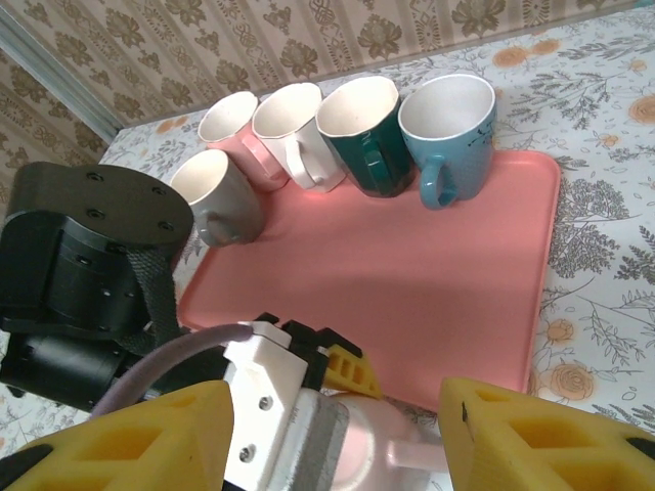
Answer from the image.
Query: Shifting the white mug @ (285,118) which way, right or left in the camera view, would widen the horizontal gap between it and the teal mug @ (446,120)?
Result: Left
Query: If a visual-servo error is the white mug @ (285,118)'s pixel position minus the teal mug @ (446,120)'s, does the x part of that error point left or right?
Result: Left
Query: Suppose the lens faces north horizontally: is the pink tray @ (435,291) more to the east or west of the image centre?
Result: East
